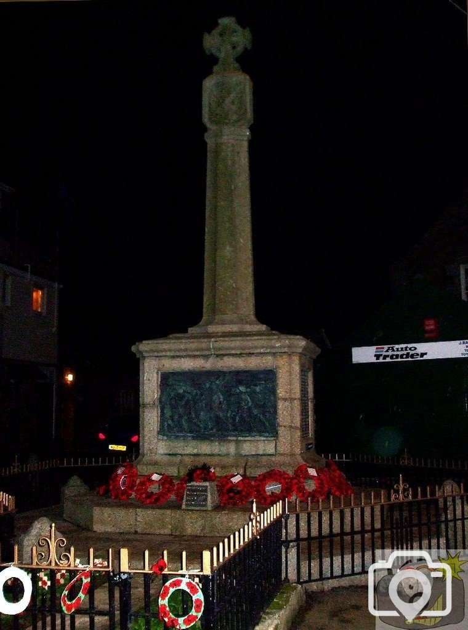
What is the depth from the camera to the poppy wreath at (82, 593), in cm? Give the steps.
Opposite edges: (88, 569), (63, 612)
True size across the line of sight ≈ 36.4 cm
Size in pixels = √((88 - 63)² + (612 - 569)²) = 50 px
Focal length ≈ 680 px
Depth = focal length · true size / size in pixels = 680 · 36.4 / 50 = 495.0 cm
